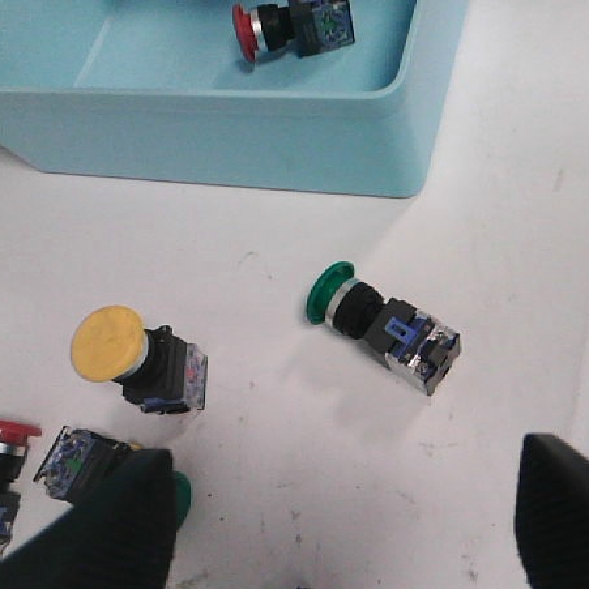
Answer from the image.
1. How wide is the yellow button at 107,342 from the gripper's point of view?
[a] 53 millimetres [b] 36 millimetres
b
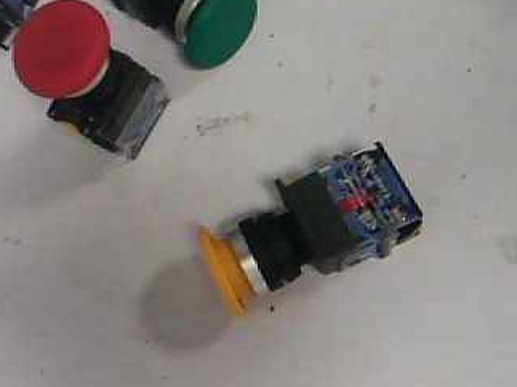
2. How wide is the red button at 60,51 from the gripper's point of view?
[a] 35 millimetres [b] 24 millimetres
a
